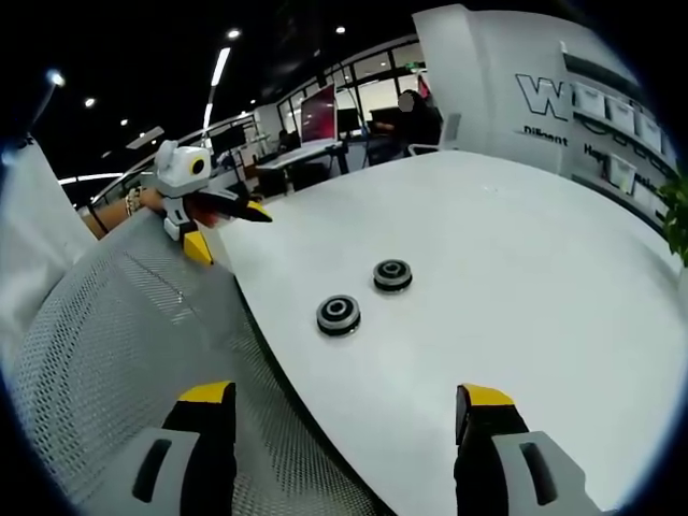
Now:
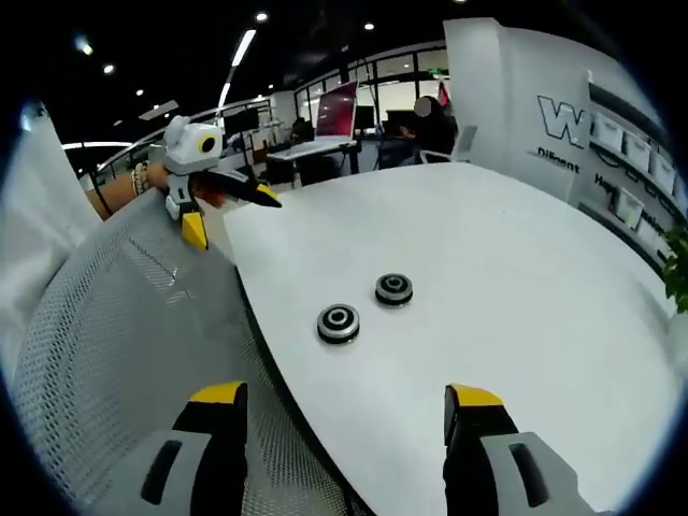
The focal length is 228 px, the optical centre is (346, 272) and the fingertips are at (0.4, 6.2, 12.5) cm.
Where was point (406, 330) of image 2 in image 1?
[407, 315]
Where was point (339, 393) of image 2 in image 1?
[344, 386]
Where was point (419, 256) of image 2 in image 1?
[415, 241]
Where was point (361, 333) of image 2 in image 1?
[362, 322]
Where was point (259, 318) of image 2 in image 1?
[259, 320]
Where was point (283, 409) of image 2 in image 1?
[293, 414]
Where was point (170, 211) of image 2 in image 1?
[169, 232]
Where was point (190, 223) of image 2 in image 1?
[193, 242]
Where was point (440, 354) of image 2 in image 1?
[445, 336]
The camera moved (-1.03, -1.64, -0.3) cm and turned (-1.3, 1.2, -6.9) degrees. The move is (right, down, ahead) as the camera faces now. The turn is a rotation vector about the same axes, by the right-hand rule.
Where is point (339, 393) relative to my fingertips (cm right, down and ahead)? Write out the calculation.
Same point in image 1: (344, 386)
Lens distortion: too large to triangulate
Depth ~ 17.7 cm
Right of the camera ~ -0.6 cm
Down from the camera ~ 10.5 cm
From the fingertips = (right, down, depth) - fingertips = (-0.6, 10.5, 17.7) - (0.4, 6.2, 12.5) = (-1.0, 4.3, 5.2) cm
Is that point where the fingertips would close? no
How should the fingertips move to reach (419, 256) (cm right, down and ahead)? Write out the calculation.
Same point in image 1: (415, 241)
Lens distortion: small
Corrected for the turn = (415, 241) rotated by (1.3, -1.2, 6.9) degrees = (414, 244)
Shift in y = 244 - 256 = -12 px
Pixels from centre = 244 - 272 = -28 px
Depth = (focal length * move down - pixels from centre * move ahead) / shift = (228 * (-1.64) - (-28) * (-0.3)) / (-12) = (-373.92 - 8.4) / (-12) = -382.32 / (-12) = 31.9 cm
Right of the camera ~ 10.6 cm
Down from the camera ~ -2.4 cm
From the fingertips = (right, down, depth) - fingertips = (10.6, -2.4, 31.9) - (0.4, 6.2, 12.5) = (10.2, -8.6, 19.4) cm
Is that point where the fingertips would close? no
